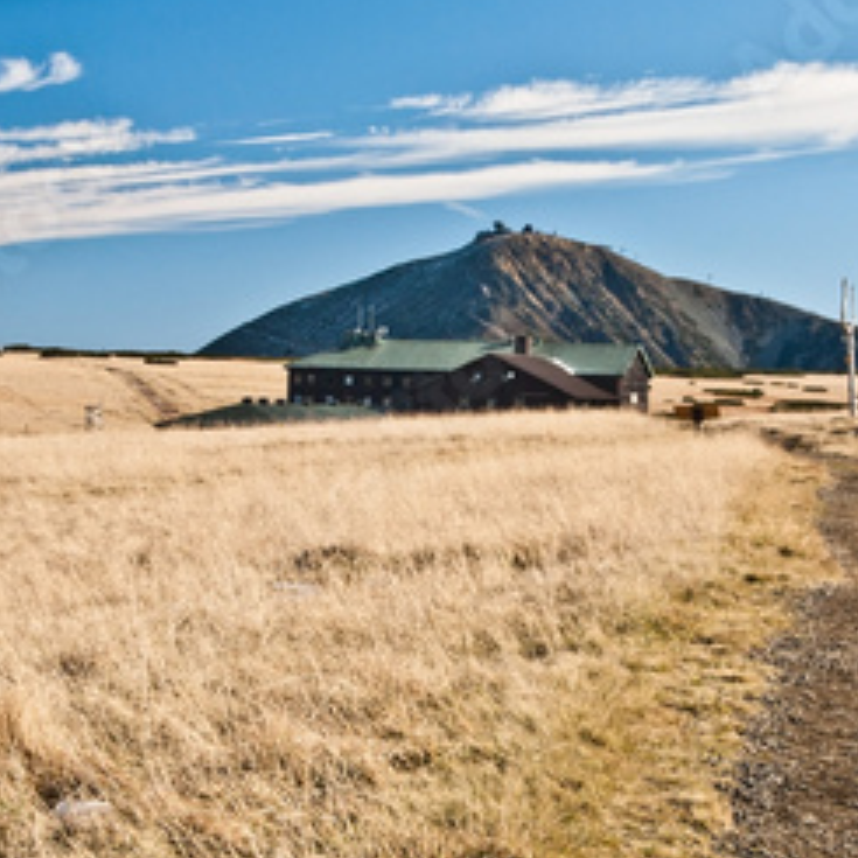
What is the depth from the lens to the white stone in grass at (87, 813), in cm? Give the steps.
Edge pixels: (53, 813), (112, 812)
Actual size parallel to the image plane ~ 34.3 cm
Apparent size = sqrt((112 - 53)**2 + (813 - 812)**2) = 59 px
Focal length ~ 1220 px
Distance from the camera = focal length * actual size / apparent size = 1220 * 34.3 / 59 = 709.3 cm
